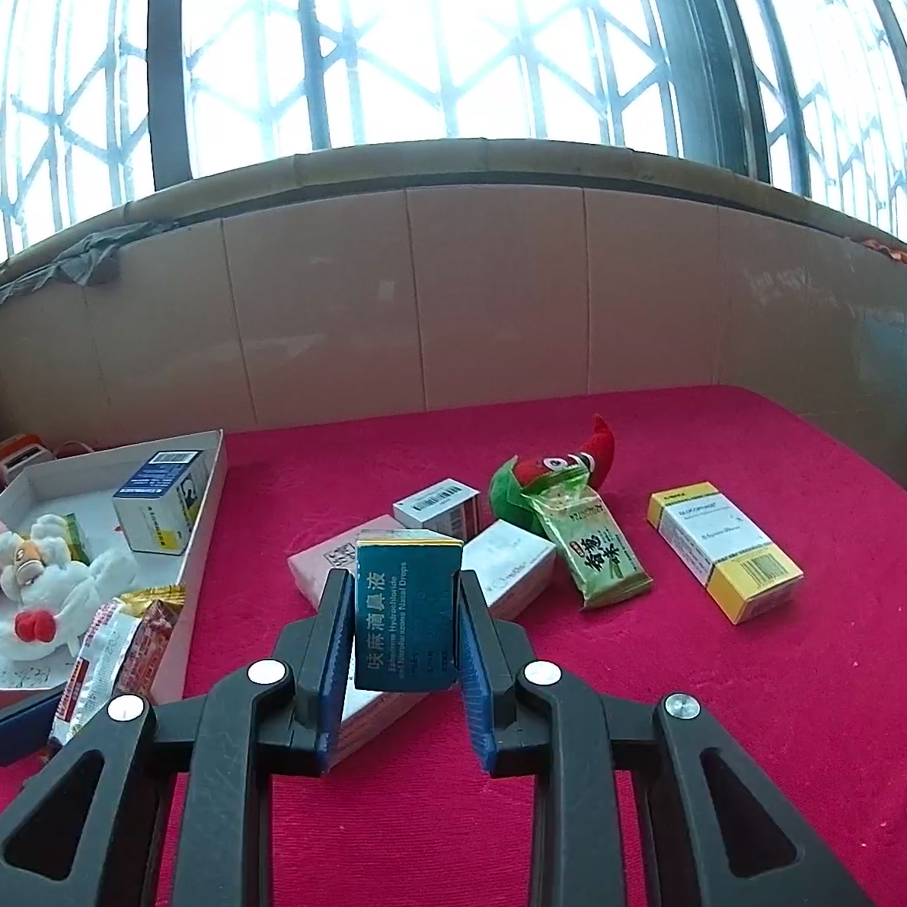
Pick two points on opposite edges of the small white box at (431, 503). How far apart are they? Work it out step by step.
Real size ≈ 5.0 cm
Opposite edges: (406, 498), (479, 515)
Size in the image = √((479 - 406)² + (515 - 498)²) = 75 px
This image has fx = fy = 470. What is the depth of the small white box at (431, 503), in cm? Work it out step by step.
Distance from the camera = focal length × real size / size in the image = 470 × 5.0 / 75 = 31.3 cm
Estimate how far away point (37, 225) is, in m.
0.592
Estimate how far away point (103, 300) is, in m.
0.460
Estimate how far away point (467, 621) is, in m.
0.100
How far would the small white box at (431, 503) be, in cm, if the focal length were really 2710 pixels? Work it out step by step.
Distance from the camera = focal length × real size / size in the image = 2710 × 5.0 / 75 = 180.7 cm
